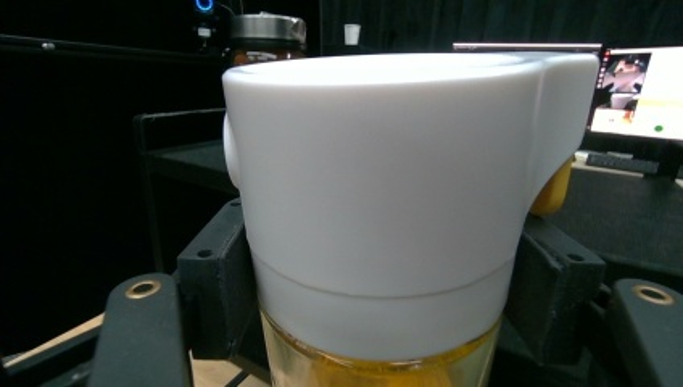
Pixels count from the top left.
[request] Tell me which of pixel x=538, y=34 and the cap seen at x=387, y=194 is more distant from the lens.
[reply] pixel x=538, y=34
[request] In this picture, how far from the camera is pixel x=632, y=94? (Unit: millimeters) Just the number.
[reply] 1413
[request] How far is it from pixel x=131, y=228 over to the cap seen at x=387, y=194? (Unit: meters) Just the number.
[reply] 1.365
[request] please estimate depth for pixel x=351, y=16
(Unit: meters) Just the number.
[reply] 1.997
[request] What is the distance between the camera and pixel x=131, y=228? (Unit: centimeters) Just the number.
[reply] 120.2
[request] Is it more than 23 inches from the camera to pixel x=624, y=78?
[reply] Yes.
